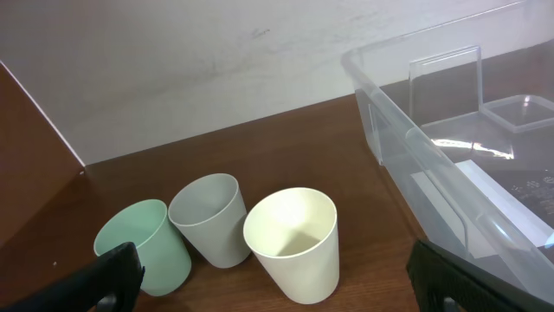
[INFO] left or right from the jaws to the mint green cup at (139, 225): left
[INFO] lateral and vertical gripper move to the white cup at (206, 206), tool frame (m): 0.084 to the left / 0.126 down
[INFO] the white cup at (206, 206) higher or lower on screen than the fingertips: higher
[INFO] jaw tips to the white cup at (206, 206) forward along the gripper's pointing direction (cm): 20.1
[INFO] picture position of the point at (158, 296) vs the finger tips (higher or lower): lower
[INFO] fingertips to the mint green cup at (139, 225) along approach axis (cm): 18.5
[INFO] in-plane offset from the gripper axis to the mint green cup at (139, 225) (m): 0.160 to the left / 0.143 down
